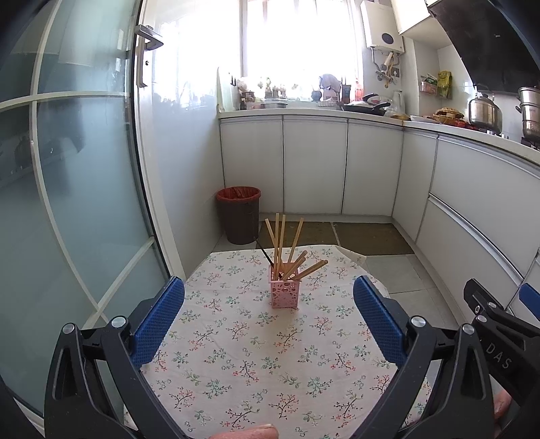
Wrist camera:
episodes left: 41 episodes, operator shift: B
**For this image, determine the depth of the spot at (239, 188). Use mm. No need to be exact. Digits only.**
1317

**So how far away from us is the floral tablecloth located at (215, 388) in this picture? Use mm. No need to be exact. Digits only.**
303

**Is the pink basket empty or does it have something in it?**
The pink basket has several long sticks or utensil handles in it.

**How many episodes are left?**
There are 41 episodes left.

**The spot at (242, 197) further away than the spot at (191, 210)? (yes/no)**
Yes

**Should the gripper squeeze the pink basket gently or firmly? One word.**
Gently

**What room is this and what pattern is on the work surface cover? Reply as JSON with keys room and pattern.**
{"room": "kitchen", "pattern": "floral"}

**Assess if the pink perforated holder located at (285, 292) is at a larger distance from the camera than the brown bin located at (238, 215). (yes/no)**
No

